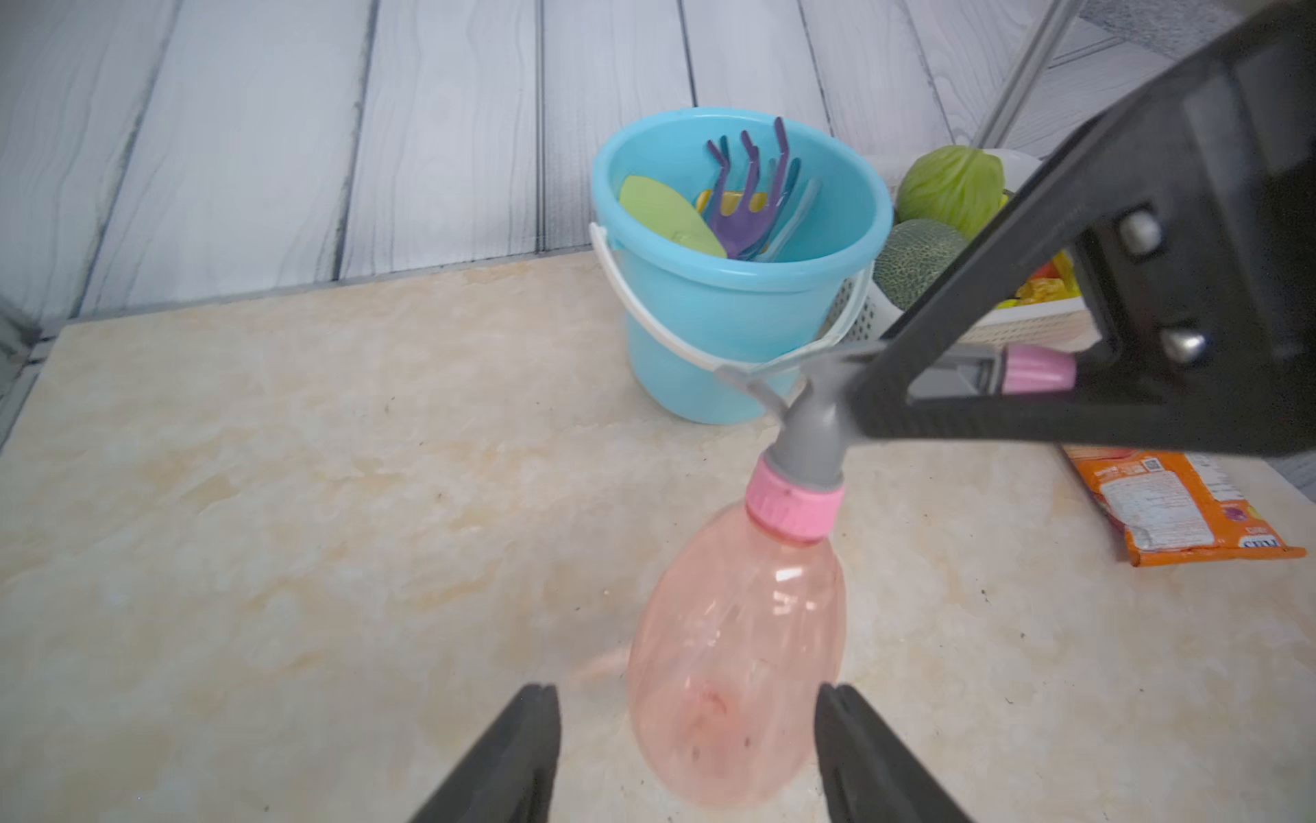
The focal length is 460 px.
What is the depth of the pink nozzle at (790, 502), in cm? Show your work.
Actual span ≈ 2.6 cm
Edges: (748, 487), (835, 519)
Span in pixels = √((835 - 748)² + (519 - 487)²) = 93 px
Distance = focal length · actual span / span in pixels = 460 · 2.6 / 93 = 12.9 cm
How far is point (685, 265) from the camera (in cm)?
26.3
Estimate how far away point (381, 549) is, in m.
0.34
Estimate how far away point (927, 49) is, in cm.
56.3
